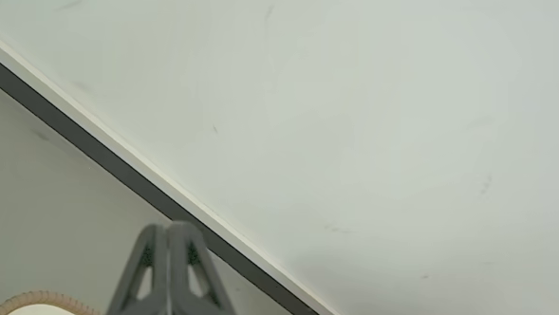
### In this photo, does the spot at (186, 111) lie less than 600 mm from the point the shot was taken from?
no

### distance from the spot at (81, 244) to the spot at (248, 83)? Use mm. A rough figure will do.
343 mm

### what is distance of the spot at (248, 83) to the camera
Use mm. A rough figure will do.
698 mm

### How far away does the spot at (81, 244) sit from the point where this was shot? Use mm. A rough figure will do.
634 mm

### What's the distance from my viewpoint to the spot at (547, 9)? Use mm. A rough figure will do.
661 mm

### Depth estimate for the spot at (9, 122), please. Use mm. A rough figure will do.
653 mm

### Compute the depth of the spot at (232, 87) in camera coordinates. Use mm. A rough figure will do.
700 mm

### distance from camera to the spot at (128, 122)? Use mm. A rough figure will do.
726 mm

